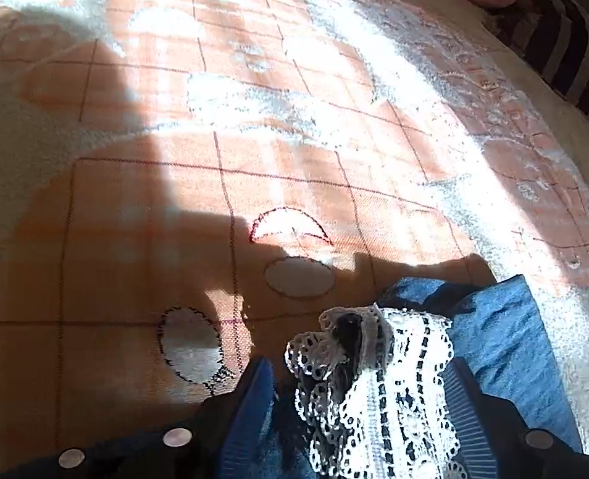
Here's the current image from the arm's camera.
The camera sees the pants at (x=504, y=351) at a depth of 7.1 in.
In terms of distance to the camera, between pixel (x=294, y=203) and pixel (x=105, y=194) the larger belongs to pixel (x=294, y=203).
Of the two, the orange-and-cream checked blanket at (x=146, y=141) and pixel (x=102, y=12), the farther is pixel (x=102, y=12).
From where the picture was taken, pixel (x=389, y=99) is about 12.0 in away.
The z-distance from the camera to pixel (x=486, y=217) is 10.7 in.
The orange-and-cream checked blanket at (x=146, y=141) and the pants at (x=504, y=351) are 8.9 in apart.
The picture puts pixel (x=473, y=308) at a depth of 7.1 in.
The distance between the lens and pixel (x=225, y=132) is 8.2 in.
